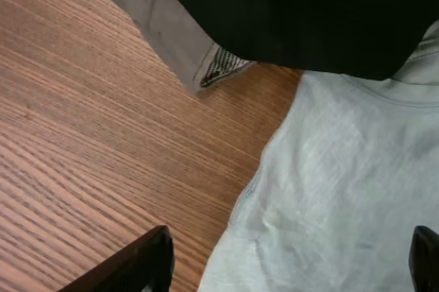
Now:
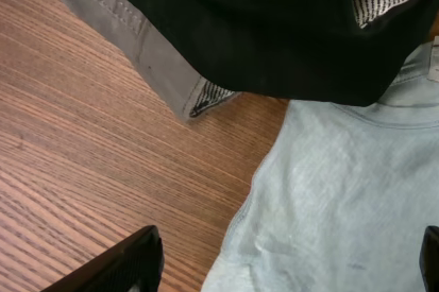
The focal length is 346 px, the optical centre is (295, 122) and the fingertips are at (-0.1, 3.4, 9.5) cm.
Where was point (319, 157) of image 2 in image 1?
[330, 134]
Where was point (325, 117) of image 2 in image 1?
[338, 92]
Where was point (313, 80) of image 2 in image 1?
[330, 48]
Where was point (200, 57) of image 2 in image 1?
[213, 22]
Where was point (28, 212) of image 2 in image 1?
[35, 183]
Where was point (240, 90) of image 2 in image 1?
[254, 60]
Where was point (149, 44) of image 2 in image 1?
[159, 8]
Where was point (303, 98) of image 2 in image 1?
[319, 69]
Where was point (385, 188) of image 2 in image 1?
[397, 167]
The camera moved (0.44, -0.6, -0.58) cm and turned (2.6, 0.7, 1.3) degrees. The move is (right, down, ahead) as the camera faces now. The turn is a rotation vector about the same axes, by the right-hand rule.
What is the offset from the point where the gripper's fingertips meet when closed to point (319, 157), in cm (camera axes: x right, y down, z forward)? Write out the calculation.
Match in image 1: (330, 134)
Lens distortion: small
With the camera's turn undone = (330, 134) rotated by (-2.6, -0.7, -1.3) degrees = (326, 149)
Shift in y = 149 − 157 = -8 px, too small to triangulate
Depth ≈ 22.8 cm
Right of the camera = (x − centre x) × depth ÷ focal length = (319 − 295) × 22.8 ÷ 346 = 1.6 cm
Down from the camera = (y − centre y) × depth ÷ focal length = (157 − 122) × 22.8 ÷ 346 = 2.3 cm
Offset = (right, down, depth) − fingertips = (1.6, 2.3, 22.8) − (-0.1, 3.4, 9.5) = (1.7, -1.1, 13.3) cm
If I closed now, would that point be between the fingertips? no
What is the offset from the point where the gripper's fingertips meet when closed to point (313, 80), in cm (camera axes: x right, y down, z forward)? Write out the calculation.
Match in image 1: (330, 48)
Lens distortion: small
With the camera's turn undone = (330, 48) rotated by (-2.6, -0.7, -1.3) degrees = (324, 64)
Shift in y = 64 − 80 = -16 px
Pixels from centre = 64 − 122 = -58 px
Depth = (focal length × move down − pixels from centre × move ahead) ÷ shift = (346 × (-0.6) − (-58) × (-0.58)) ÷ (-16) = (-207.6 − 33.64) ÷ (-16) = -241.24 ÷ (-16) = 15.1 cm
Right of the camera = (x − centre x) × depth ÷ focal length = (313 − 295) × 15.1 ÷ 346 = 0.8 cm
Down from the camera = (y − centre y) × depth ÷ focal length = (80 − 122) × 15.1 ÷ 346 = -1.8 cm
Offset = (right, down, depth) − fingertips = (0.8, -1.8, 15.1) − (-0.1, 3.4, 9.5) = (0.9, -5.2, 5.6) cm
If I closed now, would that point be between the fingertips? no
